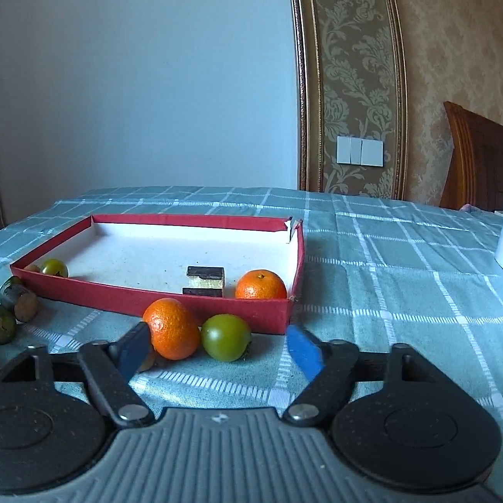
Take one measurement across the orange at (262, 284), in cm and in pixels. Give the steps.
Real size ≈ 4.0 cm
Endpoints: (236, 284), (284, 284)
Size in the image = 284 - 236 = 48 px
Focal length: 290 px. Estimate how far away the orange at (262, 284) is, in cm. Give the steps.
Depth = focal length × real size / size in the image = 290 × 4.0 / 48 = 24.2 cm
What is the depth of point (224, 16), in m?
0.70
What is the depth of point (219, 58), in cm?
77.2
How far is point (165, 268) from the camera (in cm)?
33.2
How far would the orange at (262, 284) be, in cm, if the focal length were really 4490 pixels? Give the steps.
Depth = focal length × real size / size in the image = 4490 × 4.0 / 48 = 374.2 cm
